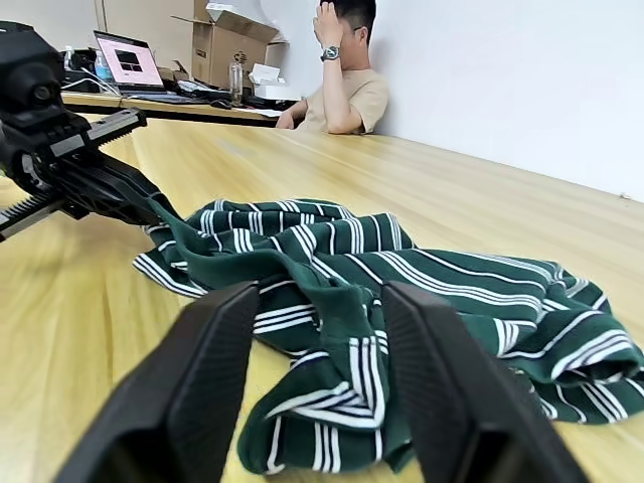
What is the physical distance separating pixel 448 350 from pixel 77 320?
0.187 meters

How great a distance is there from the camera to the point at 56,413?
119 mm

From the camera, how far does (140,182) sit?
0.200 metres

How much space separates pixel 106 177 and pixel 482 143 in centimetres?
89.2

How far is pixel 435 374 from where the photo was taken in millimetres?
62

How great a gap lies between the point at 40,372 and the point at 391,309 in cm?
15.5

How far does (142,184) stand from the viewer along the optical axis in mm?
199

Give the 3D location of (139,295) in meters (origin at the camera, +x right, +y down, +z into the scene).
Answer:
(-0.113, 0.022, 0.188)

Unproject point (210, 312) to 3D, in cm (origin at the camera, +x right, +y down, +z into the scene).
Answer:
(-2.7, 1.3, 7.4)

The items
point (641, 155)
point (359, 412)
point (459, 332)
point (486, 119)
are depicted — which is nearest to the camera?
point (459, 332)

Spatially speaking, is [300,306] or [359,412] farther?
[300,306]

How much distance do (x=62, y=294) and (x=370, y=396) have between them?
0.609 feet

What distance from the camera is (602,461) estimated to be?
12.8 centimetres

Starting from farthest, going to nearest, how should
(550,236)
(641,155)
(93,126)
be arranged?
(641,155)
(550,236)
(93,126)

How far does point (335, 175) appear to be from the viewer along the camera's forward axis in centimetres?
51.0

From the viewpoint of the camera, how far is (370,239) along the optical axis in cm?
21.2

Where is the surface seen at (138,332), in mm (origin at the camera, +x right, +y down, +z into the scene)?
(-97, 38, 161)

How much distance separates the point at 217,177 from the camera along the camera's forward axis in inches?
16.75

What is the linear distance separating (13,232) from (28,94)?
87mm

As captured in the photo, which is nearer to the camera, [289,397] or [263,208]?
[289,397]

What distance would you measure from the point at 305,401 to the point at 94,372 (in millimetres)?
98

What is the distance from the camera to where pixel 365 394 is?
0.390 ft

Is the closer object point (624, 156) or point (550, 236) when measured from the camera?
point (550, 236)
